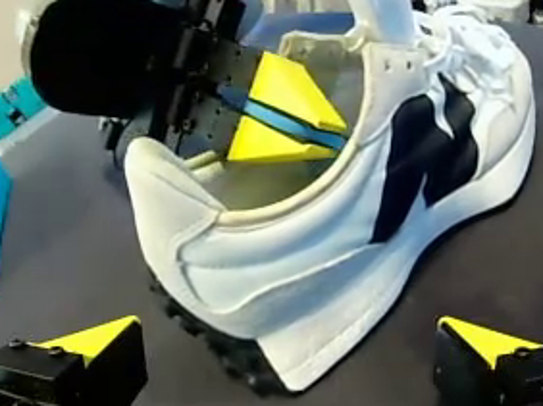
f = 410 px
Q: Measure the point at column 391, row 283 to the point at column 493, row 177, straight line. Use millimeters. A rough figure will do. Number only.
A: 83
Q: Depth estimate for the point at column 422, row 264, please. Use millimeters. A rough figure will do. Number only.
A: 206
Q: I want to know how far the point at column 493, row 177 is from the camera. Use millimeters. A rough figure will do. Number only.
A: 199
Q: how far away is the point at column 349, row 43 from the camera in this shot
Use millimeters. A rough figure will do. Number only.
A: 201
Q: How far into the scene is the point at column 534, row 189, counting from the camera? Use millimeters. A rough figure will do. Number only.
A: 208
